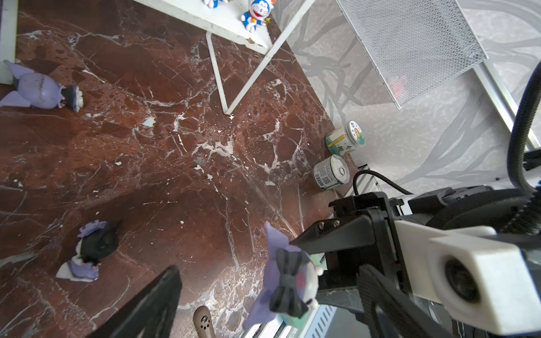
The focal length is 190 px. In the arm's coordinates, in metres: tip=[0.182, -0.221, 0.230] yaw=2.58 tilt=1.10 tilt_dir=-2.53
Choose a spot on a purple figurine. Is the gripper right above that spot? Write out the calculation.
Purple figurine: at (290, 271)
Spot straight below the gripper: (166, 279)
Offset right in the image ≈ 0.016 m
Offset up in the image ≈ 0.003 m
Image right, in the arm's axes = (cos(yaw), sin(yaw)) = (cos(2.58), sin(2.58)) = (-0.846, 0.533)
Image up, in the arm's axes = (-sin(yaw), cos(yaw)) = (-0.533, -0.846)
Move = offset right · image right + offset up · image up = 0.016 · (-0.846, 0.533) + 0.003 · (-0.533, -0.846) = (-0.015, 0.006) m
Target = tip + move = (0.182, -0.221) + (-0.015, 0.006) = (0.167, -0.215) m
Length of the move = √((-0.015)² + 0.006²) = 0.016 m
Lined up (within 0.02 m)? 0.016 < 0.02, so yes
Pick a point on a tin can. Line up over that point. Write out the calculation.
Tin can: at (331, 170)
Spot straight below the gripper: (166, 279)
Offset right in the image ≈ 0.304 m
Offset up in the image ≈ 0.213 m
Image right, in the arm's axes = (cos(yaw), sin(yaw)) = (cos(2.58), sin(2.58)) = (-0.846, 0.533)
Image up, in the arm's axes = (-sin(yaw), cos(yaw)) = (-0.533, -0.846)
Move = offset right · image right + offset up · image up = 0.304 · (-0.846, 0.533) + 0.213 · (-0.533, -0.846) = (-0.371, -0.018) m
Target = tip + move = (0.182, -0.221) + (-0.371, -0.018) = (-0.189, -0.239) m
Length of the move = √((-0.371)² + (-0.018)²) = 0.371 m
Lined up to begin with (within 0.02 m)? 0.371 ≥ 0.02, so no
